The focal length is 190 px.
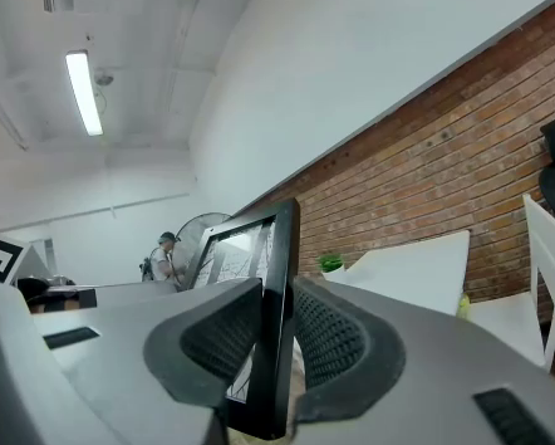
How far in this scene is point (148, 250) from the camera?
2.676 meters

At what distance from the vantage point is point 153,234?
2.758 meters

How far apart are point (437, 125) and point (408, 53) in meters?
0.349

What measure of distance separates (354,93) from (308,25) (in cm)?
57.3

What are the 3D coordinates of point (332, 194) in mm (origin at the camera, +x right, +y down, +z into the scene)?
(375, -187, 1263)

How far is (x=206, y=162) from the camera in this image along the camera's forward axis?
2627 mm

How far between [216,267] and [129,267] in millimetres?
3251

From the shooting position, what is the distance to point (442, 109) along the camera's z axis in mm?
599

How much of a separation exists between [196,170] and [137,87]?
1.685 metres

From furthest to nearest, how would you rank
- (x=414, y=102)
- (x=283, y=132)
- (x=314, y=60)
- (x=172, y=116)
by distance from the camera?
(x=172, y=116) > (x=283, y=132) > (x=314, y=60) > (x=414, y=102)

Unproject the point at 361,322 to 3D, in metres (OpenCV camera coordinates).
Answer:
(0.032, 0.039, 0.068)

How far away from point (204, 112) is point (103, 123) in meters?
1.540

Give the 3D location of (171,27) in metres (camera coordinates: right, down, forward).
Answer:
(-1.021, -1.774, 1.069)

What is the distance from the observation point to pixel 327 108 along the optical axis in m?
0.923

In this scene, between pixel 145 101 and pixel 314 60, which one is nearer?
pixel 314 60

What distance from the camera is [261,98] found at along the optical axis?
4.294ft

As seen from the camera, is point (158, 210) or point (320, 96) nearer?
point (320, 96)

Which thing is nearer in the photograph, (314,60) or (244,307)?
(244,307)

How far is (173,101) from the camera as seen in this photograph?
81.34 inches

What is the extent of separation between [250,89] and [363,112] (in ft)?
3.533

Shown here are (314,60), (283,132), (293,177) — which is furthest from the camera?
(293,177)

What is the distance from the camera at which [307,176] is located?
54.69 inches

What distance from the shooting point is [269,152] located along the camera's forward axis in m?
1.438
